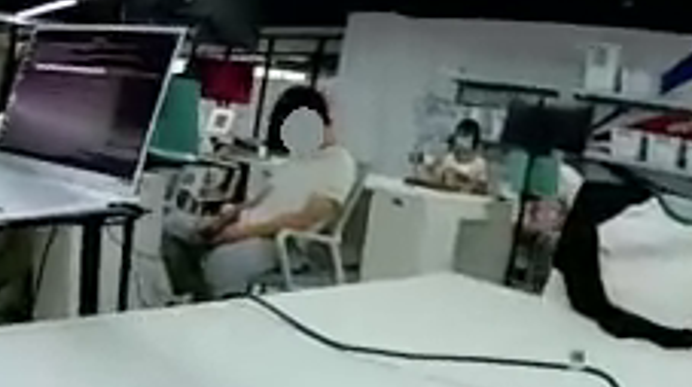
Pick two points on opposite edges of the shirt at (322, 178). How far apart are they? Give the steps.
Actual span ≈ 39.7 cm
Opposite edges: (263, 193), (355, 170)
Span in pixels = √((355 - 263)² + (193 - 170)²) = 95 px
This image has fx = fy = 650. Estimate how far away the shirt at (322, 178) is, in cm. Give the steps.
Distance from the camera = focal length · actual span / span in pixels = 650 · 39.7 / 95 = 271.6 cm
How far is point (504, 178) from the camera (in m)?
4.597
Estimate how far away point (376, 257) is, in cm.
386.2
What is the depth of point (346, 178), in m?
2.649
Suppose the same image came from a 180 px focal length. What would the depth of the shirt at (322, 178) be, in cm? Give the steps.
Distance from the camera = focal length · actual span / span in pixels = 180 · 39.7 / 95 = 75.2 cm
